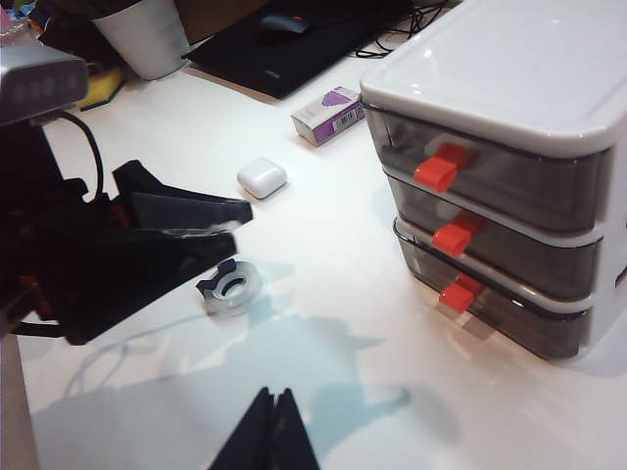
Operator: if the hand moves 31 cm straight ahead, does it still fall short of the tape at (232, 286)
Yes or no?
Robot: No
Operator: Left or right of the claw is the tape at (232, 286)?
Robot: Left
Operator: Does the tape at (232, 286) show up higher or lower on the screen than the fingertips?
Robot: Higher
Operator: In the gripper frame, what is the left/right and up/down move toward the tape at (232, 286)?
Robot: 7.3 cm to the left, 16.4 cm down
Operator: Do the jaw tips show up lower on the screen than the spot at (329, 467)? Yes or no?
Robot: No
